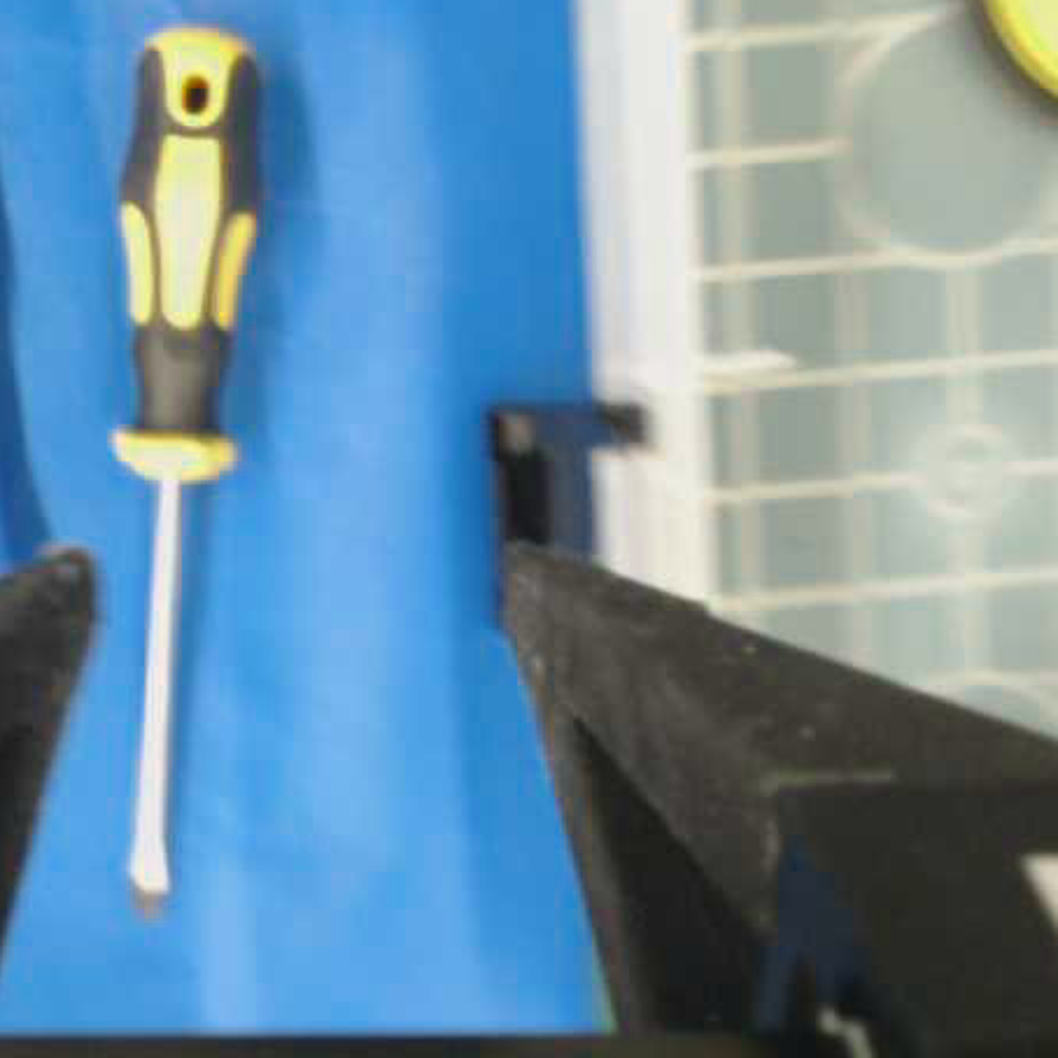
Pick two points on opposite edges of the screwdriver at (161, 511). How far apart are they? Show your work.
True size ≈ 16.8 cm
Edges: (130, 854), (205, 26)
Size in pixels = √((205 - 130)² + (854 - 26)²) = 831 px
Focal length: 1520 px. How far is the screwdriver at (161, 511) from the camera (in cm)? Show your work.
Distance = focal length · true size / size in pixels = 1520 · 16.8 / 831 = 30.7 cm
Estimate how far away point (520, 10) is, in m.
0.30
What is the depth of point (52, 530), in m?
0.31
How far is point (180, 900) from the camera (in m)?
0.32
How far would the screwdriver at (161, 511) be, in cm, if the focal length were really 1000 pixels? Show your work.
Distance = focal length · true size / size in pixels = 1000 · 16.8 / 831 = 20.2 cm
